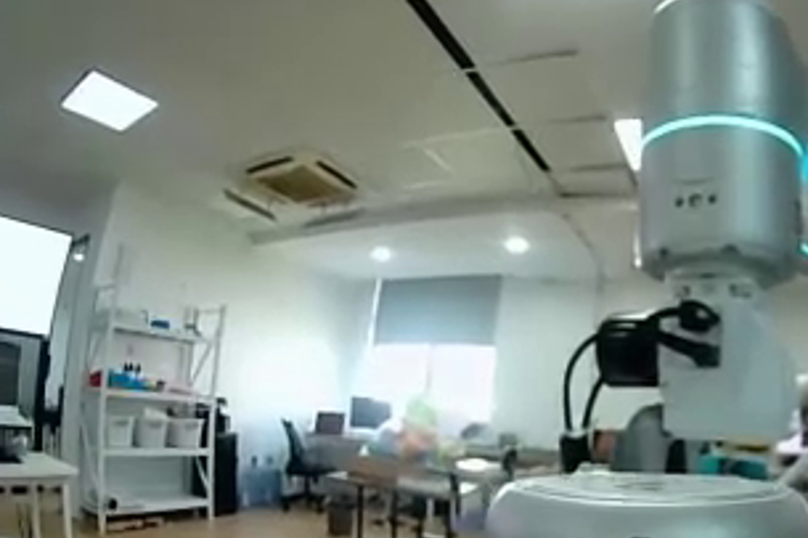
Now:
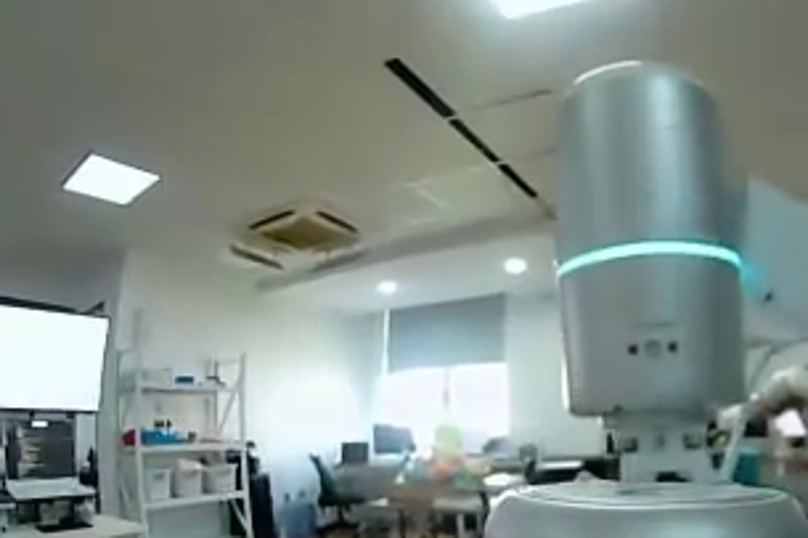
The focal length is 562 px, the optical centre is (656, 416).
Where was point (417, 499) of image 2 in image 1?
[381, 475]
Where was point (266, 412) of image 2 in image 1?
[243, 370]
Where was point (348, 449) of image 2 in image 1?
[323, 418]
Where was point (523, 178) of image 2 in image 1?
[536, 148]
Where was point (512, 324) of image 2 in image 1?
[506, 307]
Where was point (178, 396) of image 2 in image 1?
[152, 341]
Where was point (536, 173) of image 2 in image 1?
[551, 143]
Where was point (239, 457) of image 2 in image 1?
[208, 412]
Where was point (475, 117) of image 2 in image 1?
[495, 73]
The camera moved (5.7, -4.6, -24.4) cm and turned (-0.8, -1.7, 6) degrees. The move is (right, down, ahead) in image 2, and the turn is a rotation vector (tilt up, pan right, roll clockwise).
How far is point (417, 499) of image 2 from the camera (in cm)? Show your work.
Same point in image 1: (381, 475)
Lens distortion: too large to triangulate
Depth ≈ 207.0 cm
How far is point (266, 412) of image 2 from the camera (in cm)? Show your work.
Same point in image 1: (243, 370)
Lens distortion: too large to triangulate
Depth ≈ 437.4 cm
